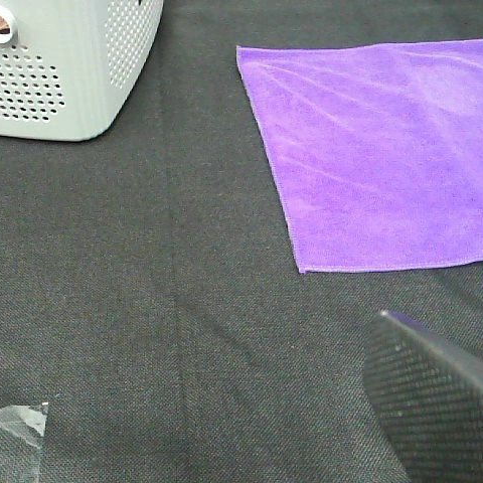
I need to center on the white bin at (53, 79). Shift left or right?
left
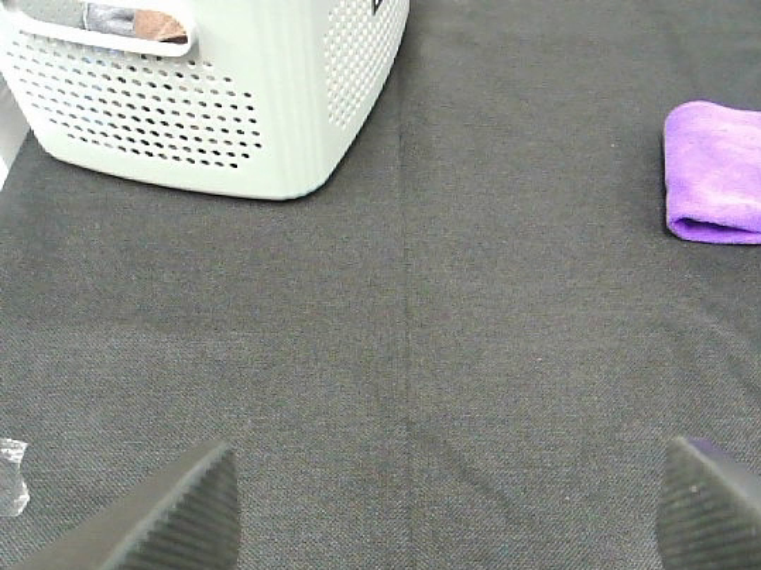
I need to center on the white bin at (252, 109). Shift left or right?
left
